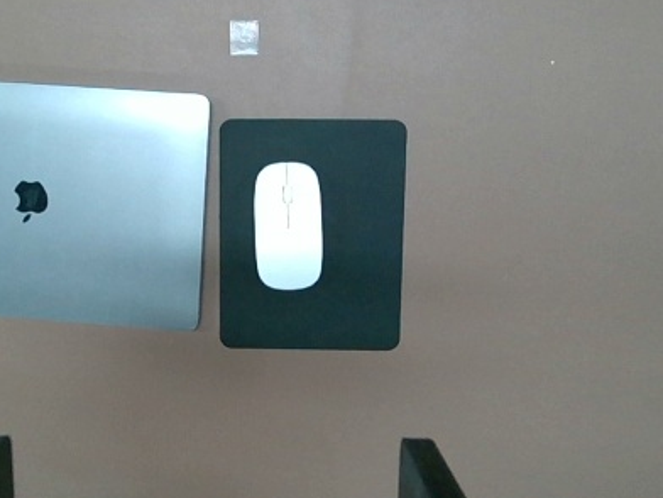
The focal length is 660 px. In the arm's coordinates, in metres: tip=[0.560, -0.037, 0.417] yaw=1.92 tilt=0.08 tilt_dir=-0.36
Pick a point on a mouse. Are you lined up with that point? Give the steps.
Mouse: pixel (286, 185)
Going straight down, the gripper lands at: (262, 204)
Error right in the picture ≈ 0.022 m
Error up in the picture ≈ 0.016 m
Picture right, in the arm's axes = (cos(yaw), sin(yaw)) = (cos(1.92), sin(1.92)) = (-0.342, 0.940)
Picture up, in the arm's axes = (-sin(yaw), cos(yaw)) = (-0.940, -0.342)
Move = error right · picture right + error up · picture up = 0.022 · (-0.342, 0.940) + 0.016 · (-0.940, -0.342) = (-0.023, 0.015) m
New position = tip + move = (0.560, -0.037) + (-0.023, 0.015) = (0.537, -0.022) m
Distance to move = √((-0.023)² + 0.015²) = 0.027 m
Lined up (within 0.02 m)? 0.027 ≥ 0.02, so no
